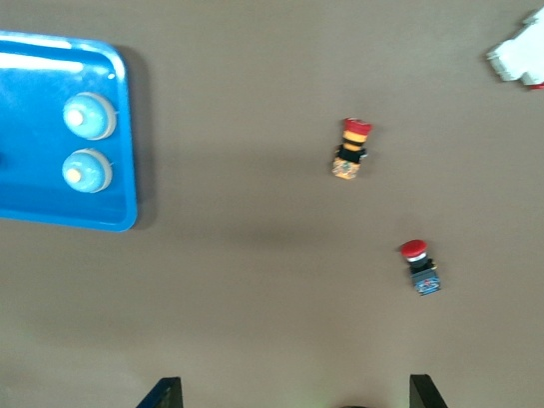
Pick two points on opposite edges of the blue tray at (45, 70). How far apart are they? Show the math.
Physical size ~ 26.4 cm
Opposite edges: (68, 38), (68, 225)
Size in the image = 225 - 38 = 187 px
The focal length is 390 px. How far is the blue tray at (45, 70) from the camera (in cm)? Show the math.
Depth = focal length * physical size / size in the image = 390 * 26.4 / 187 = 55.1 cm
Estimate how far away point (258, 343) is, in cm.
66.8
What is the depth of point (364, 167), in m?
0.547
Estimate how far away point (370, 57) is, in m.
0.498
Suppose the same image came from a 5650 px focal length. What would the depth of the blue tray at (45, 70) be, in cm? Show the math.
Depth = focal length * physical size / size in the image = 5650 * 26.4 / 187 = 797.6 cm
